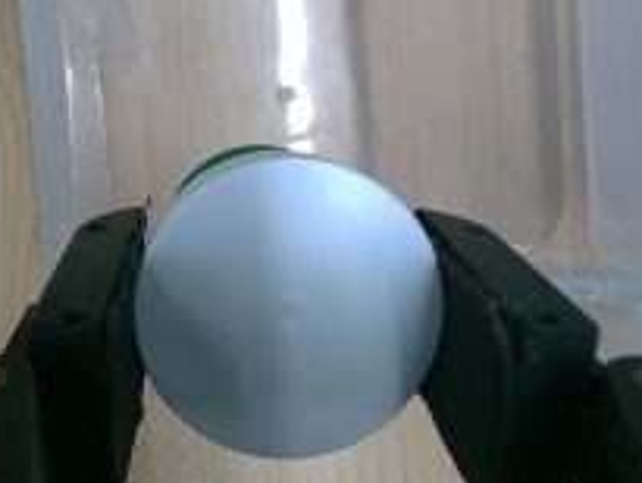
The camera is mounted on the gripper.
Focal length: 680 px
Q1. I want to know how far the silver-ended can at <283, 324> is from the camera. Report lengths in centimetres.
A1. 8.8 centimetres or so.

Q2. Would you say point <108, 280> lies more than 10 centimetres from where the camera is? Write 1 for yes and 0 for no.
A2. 0

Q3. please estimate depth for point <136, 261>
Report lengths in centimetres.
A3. It's 8.9 centimetres away.

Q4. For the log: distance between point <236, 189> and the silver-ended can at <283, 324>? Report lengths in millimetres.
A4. About 18 millimetres, straight-line.

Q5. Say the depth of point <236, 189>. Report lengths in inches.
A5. Looks like 3.4 inches.

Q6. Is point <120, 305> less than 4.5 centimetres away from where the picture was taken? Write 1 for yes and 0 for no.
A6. 0

